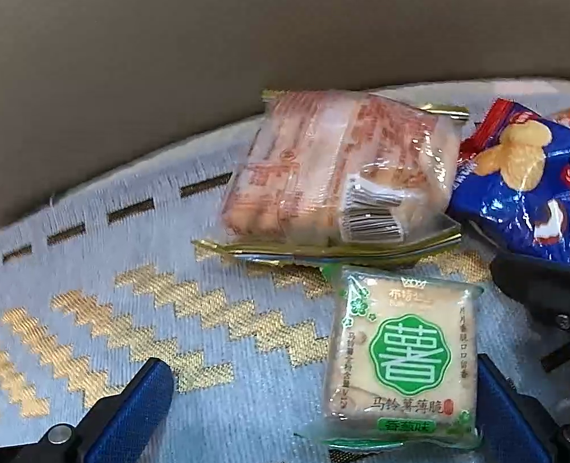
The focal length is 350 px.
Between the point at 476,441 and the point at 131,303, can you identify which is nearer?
the point at 476,441

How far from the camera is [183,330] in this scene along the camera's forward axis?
0.123 m

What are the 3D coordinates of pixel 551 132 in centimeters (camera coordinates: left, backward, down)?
(-11.7, -12.0, -4.8)

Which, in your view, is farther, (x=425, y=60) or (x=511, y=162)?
(x=425, y=60)

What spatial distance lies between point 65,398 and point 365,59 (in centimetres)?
22.0

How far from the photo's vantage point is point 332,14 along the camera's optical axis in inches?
6.28

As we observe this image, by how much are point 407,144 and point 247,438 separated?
0.119 metres

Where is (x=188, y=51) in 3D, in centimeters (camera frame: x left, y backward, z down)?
(4.9, -15.6, -9.1)

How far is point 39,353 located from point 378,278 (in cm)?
14.5

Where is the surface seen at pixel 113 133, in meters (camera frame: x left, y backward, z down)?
(0.094, -0.172, -0.055)

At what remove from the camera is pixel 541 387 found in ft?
0.297

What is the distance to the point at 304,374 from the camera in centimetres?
10.8

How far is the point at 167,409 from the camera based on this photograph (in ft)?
0.333

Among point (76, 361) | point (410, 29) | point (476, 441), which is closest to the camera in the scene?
point (476, 441)

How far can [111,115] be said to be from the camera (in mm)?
165

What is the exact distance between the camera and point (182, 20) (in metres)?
0.145

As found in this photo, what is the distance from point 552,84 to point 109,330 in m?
0.321

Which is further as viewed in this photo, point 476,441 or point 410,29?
point 410,29

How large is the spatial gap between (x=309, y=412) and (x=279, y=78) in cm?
16.0

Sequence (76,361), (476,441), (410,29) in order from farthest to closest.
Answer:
(410,29) → (76,361) → (476,441)

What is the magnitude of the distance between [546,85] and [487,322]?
0.207 metres

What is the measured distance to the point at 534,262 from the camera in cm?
9.1

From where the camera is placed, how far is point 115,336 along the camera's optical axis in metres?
0.124
